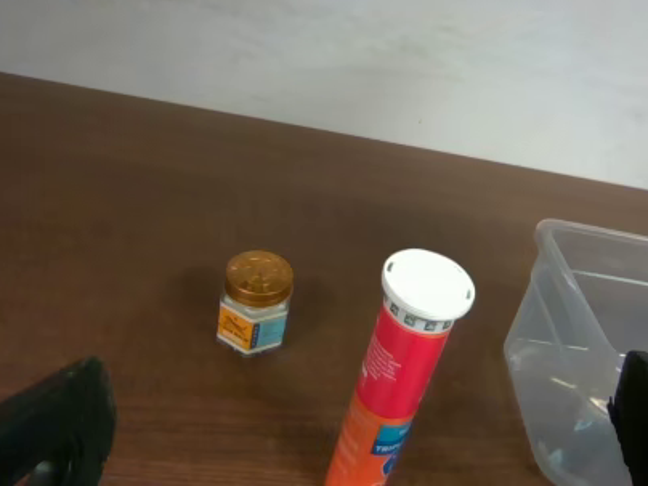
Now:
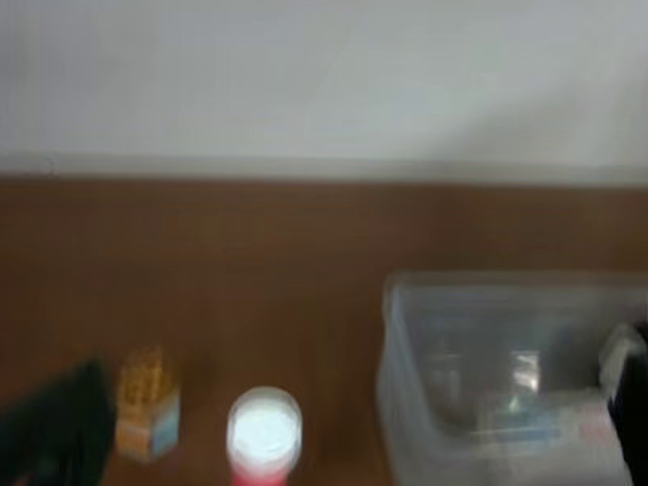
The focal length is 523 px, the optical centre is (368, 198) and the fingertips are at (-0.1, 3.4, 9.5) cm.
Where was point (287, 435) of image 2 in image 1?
[460, 288]
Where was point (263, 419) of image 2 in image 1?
[429, 267]
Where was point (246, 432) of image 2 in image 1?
[405, 278]
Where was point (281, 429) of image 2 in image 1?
[452, 281]
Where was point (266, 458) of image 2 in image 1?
[431, 312]
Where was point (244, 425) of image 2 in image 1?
[403, 270]
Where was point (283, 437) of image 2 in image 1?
[454, 288]
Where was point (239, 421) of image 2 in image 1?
[400, 263]
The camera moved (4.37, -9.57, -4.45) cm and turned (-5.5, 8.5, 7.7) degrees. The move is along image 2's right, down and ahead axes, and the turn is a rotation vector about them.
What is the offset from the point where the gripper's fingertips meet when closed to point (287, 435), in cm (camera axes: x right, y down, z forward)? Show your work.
Same point in image 1: (460, 288)
Lens distortion: small
Without the rotation = (460, 288) rotated by (5.5, -8.5, -7.7) degrees = (389, 228)
Shift in y = 228 - 435 = -207 px
Pixels from centre = 228 - 198 = 30 px
Depth = (focal length * move down - pixels from centre * move ahead) / shift = (523 * (-9.57) - 30 * (-4.45)) / (-207) = (-5005.11 - (-133.5)) / (-207) = -4871.61 / (-207) = 23.5 cm
Right of the camera = (x - centre x) * depth / focal length = (287 - 368) * 23.5 / 523 = -3.6 cm
Down from the camera = (y - centre y) * depth / focal length = (435 - 198) * 23.5 / 523 = 10.6 cm
From the fingertips = (right, down, depth) - fingertips = (-3.6, 10.6, 23.5) - (-0.1, 3.4, 9.5) = (-3.5, 7.2, 14.0) cm
If I closed now, would that point be between the fingertips? no
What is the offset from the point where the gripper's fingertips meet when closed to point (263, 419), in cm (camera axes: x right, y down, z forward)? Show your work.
Same point in image 1: (429, 267)
Lens distortion: small
Without the rotation = (429, 267) rotated by (5.5, -8.5, -7.7) degrees = (356, 213)
Shift in y = 213 - 419 = -206 px
Pixels from centre = 213 - 198 = 15 px
Depth = (focal length * move down - pixels from centre * move ahead) / shift = (523 * (-9.57) - 15 * (-4.45)) / (-206) = (-5005.11 - (-66.75)) / (-206) = -4938.36 / (-206) = 24.0 cm
Right of the camera = (x - centre x) * depth / focal length = (263 - 368) * 24.0 / 523 = -4.8 cm
Down from the camera = (y - centre y) * depth / focal length = (419 - 198) * 24.0 / 523 = 10.1 cm
From the fingertips = (right, down, depth) - fingertips = (-4.8, 10.1, 24.0) - (-0.1, 3.4, 9.5) = (-4.7, 6.7, 14.5) cm
If I closed now, would that point be between the fingertips? no
